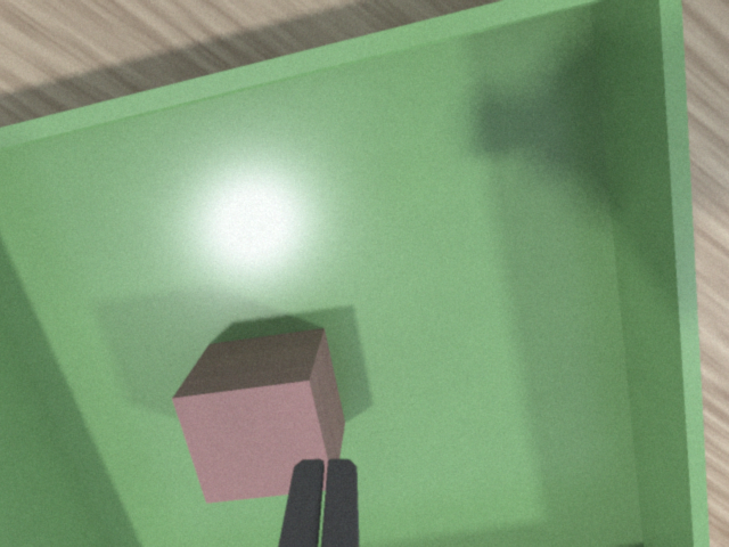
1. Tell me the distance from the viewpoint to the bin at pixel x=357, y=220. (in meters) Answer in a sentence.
The bin at pixel x=357, y=220 lies at roughly 0.238 meters from the camera.
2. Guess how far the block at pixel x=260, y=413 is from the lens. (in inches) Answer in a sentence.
Relative to the camera, the block at pixel x=260, y=413 sits at a depth of 8.6 inches.
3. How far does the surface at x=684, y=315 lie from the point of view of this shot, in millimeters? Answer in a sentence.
Looking through the camera, the surface at x=684, y=315 is about 182 millimeters away.
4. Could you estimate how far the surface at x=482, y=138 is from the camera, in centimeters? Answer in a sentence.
Along the camera's viewing axis, the surface at x=482, y=138 is 22.4 centimeters out.
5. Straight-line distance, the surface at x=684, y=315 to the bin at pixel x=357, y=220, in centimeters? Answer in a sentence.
The straight-line distance between the surface at x=684, y=315 and the bin at pixel x=357, y=220 is 12.2 centimeters.
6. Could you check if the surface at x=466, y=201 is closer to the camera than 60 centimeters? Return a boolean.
True
